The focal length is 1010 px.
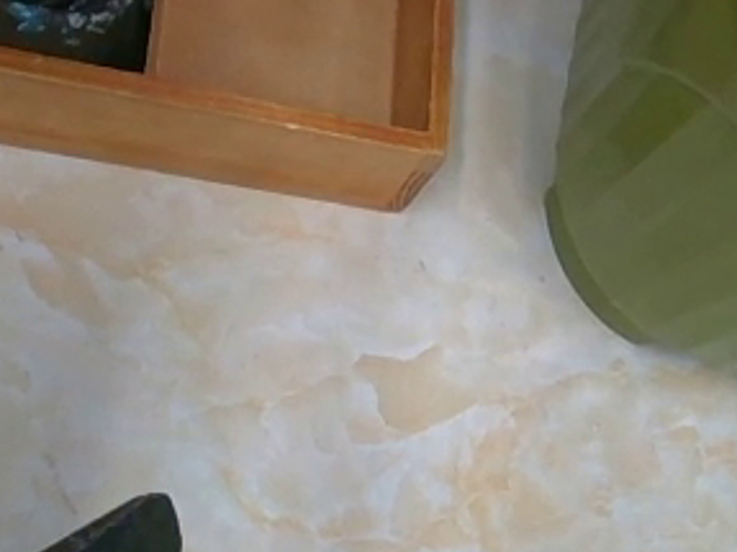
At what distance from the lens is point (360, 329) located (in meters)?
0.338

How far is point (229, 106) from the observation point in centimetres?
29.6

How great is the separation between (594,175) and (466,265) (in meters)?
0.060

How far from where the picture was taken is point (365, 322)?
33.9cm

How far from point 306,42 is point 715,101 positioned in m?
0.161

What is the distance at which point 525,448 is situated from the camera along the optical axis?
339 mm

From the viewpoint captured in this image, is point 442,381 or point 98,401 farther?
point 442,381

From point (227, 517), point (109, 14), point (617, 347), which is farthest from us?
point (617, 347)

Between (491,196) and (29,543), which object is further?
(491,196)

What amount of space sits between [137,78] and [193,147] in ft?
0.105

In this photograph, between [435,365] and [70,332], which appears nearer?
[70,332]

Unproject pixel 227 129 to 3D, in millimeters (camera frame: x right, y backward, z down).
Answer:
(-41, -306, -42)

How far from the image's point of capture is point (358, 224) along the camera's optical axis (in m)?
0.349

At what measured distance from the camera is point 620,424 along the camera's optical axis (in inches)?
13.85

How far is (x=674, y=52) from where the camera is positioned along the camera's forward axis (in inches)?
10.44

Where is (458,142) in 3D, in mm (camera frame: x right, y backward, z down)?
(33, -370, -48)

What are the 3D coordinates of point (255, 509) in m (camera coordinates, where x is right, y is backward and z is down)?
(-0.035, -0.310, 0.073)

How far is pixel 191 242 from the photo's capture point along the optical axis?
33.2cm

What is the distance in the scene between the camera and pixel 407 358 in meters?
0.339

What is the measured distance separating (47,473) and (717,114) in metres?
0.212

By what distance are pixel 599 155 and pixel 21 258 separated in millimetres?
179

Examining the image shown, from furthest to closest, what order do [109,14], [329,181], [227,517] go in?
[329,181]
[227,517]
[109,14]

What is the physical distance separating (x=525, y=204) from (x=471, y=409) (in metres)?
0.081
